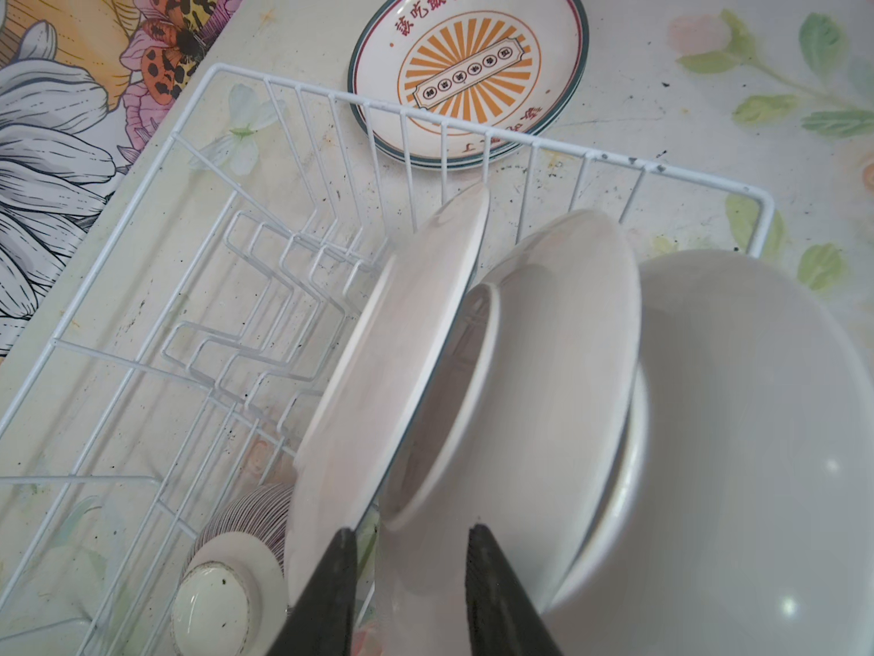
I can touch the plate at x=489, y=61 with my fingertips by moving 7.1 cm right, 13.3 cm up and 33.2 cm forward.
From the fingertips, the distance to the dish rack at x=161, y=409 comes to 33.2 cm.
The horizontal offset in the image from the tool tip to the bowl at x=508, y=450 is 2.8 cm right.
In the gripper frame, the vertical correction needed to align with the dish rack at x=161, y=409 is 12.3 cm down.
